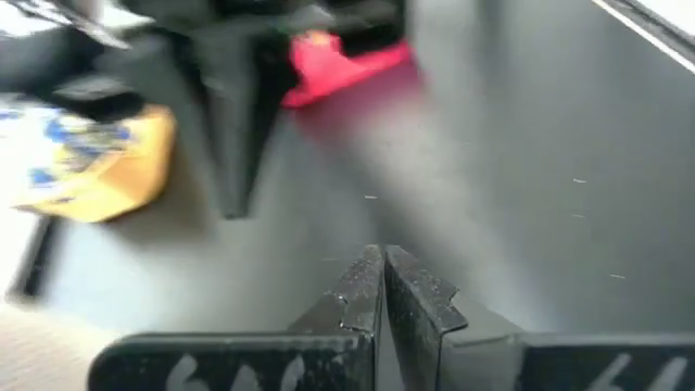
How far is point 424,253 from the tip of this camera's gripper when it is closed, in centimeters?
17.9

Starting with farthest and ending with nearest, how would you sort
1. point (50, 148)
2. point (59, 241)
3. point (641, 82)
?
point (59, 241), point (50, 148), point (641, 82)

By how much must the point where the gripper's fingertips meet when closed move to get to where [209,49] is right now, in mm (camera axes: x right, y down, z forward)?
(-67, -79, 30)

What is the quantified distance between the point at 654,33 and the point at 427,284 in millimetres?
380

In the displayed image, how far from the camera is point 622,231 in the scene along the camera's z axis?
23.9cm

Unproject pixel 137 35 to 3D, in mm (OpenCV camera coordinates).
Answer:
(-91, -70, 148)

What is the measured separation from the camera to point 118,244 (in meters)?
0.415

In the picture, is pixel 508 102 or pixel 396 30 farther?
pixel 508 102

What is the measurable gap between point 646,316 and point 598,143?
0.435ft

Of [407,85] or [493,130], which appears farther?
[407,85]

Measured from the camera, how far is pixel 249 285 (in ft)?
1.059

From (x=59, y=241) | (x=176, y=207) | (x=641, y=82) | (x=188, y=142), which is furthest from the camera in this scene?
(x=59, y=241)

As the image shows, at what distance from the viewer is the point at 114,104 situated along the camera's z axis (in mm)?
202

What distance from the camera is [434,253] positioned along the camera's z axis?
0.277 m

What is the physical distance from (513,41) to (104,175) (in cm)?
45.3

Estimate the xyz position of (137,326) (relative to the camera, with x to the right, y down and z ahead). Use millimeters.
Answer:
(-211, 126, 345)

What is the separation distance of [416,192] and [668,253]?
0.175 metres

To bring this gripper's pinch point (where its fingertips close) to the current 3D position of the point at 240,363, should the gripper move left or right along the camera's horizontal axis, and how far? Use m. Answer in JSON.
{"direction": "left", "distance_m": 0.021}

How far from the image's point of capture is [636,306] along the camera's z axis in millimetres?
216

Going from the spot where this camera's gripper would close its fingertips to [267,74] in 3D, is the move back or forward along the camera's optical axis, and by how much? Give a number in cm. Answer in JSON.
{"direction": "forward", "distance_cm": 4.8}

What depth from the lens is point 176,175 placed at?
1.446ft

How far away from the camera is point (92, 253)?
42.4 centimetres

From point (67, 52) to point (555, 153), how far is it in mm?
321

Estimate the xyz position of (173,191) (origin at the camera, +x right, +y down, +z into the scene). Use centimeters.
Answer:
(-21.7, -0.9, 42.8)

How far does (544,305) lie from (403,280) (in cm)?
20.0

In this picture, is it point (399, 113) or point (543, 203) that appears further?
point (399, 113)

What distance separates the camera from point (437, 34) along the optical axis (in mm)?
406
